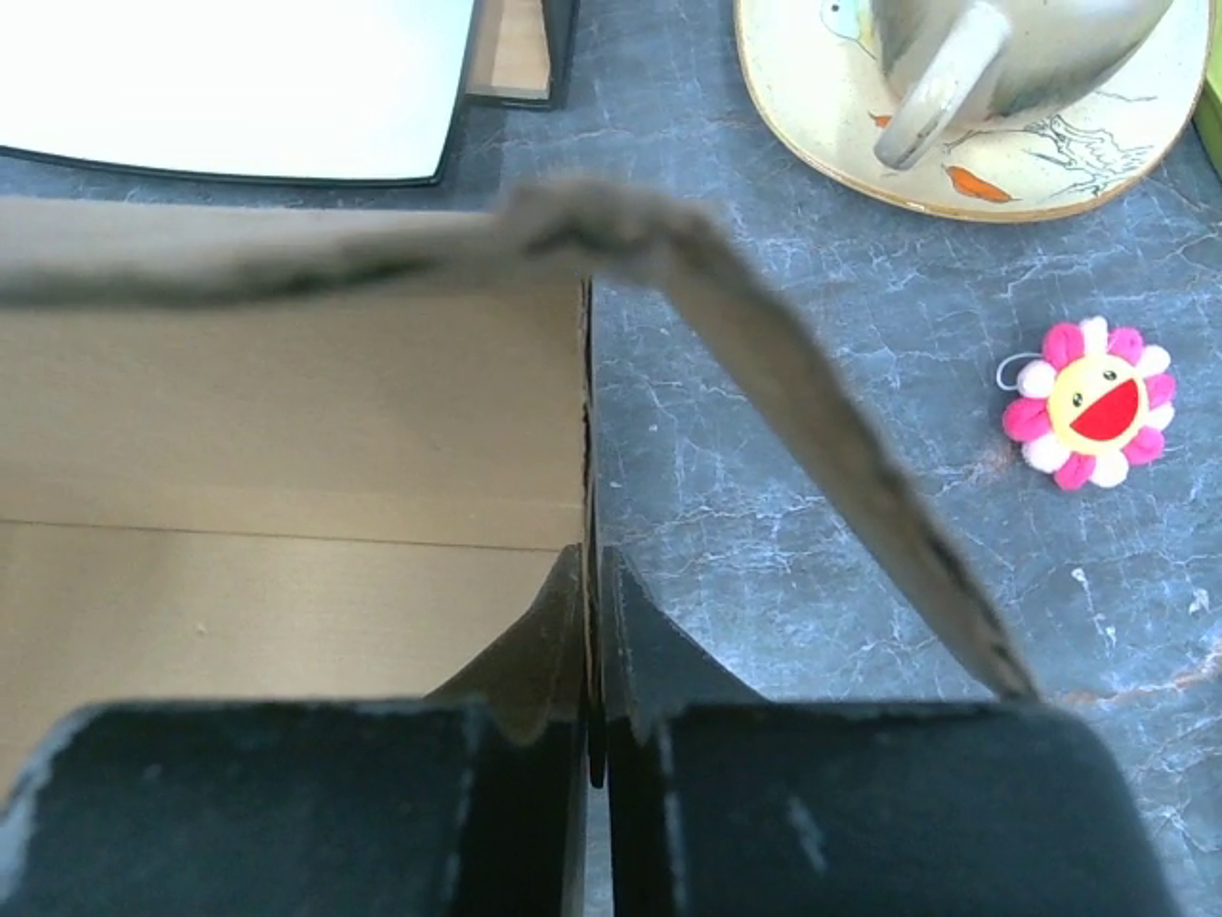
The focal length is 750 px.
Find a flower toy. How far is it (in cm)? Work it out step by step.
Pixel: (1093, 411)
Opposite edges: (1049, 472), (1142, 339)
Apparent size = sqrt((1142 - 1049)^2 + (472 - 339)^2) = 162 px
Actual size ≈ 6.4 cm
Distance from the camera = focal length * actual size / apparent size = 750 * 6.4 / 162 = 29.6 cm
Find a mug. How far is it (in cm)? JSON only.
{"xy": [965, 62], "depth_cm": 24.2}
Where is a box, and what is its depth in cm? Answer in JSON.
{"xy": [298, 501], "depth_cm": 26.2}
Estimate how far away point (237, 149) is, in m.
0.304
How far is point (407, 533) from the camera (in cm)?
29.4
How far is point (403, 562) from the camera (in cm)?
30.5
